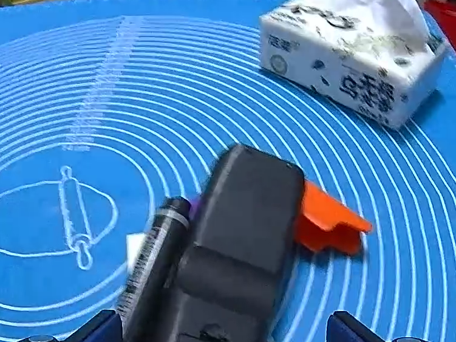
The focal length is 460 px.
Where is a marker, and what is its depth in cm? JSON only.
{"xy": [163, 242], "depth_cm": 19.0}
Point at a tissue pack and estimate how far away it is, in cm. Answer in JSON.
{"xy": [372, 72], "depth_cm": 30.0}
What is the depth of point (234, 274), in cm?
18.8
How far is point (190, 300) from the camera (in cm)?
17.6
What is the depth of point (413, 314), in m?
0.227
